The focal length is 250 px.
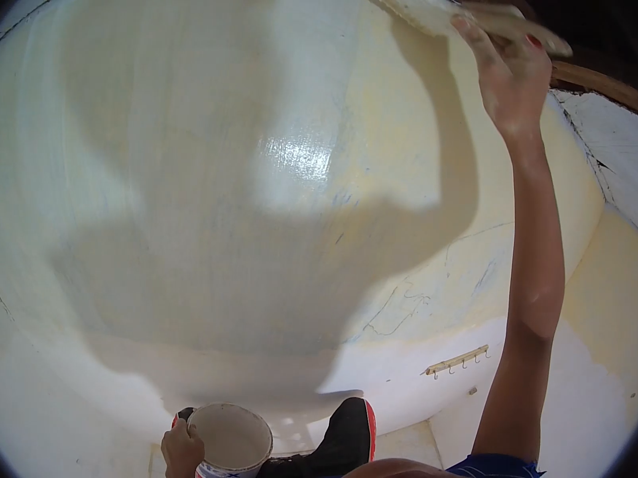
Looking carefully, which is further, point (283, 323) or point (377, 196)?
point (283, 323)

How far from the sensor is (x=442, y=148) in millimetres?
312

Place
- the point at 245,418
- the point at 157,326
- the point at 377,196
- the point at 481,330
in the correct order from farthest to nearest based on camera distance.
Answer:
the point at 481,330, the point at 245,418, the point at 157,326, the point at 377,196

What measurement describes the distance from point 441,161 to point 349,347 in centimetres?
45.0

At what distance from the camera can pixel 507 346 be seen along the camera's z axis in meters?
0.228

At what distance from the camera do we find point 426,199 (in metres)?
0.351

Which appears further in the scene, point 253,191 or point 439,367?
point 439,367

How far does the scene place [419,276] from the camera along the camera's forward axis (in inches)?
17.53

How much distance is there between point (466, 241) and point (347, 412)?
0.634m

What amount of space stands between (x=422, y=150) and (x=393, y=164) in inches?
2.01

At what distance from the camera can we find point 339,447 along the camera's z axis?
46.7 centimetres

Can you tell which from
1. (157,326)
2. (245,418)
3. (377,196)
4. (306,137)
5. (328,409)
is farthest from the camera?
(328,409)

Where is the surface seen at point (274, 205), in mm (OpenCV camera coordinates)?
(-56, -42, 308)

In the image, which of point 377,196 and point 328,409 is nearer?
point 377,196

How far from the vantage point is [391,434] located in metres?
1.774

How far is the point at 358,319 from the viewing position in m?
0.482

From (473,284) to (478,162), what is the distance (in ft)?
1.067

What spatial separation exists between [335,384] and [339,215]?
609 millimetres

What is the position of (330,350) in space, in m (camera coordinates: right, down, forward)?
(0.027, 0.262, 0.533)

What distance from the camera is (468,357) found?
2.788ft

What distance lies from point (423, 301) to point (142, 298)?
564 millimetres

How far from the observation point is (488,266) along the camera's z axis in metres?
0.498

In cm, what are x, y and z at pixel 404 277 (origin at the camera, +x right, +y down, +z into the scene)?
(16.0, 7.2, 43.6)
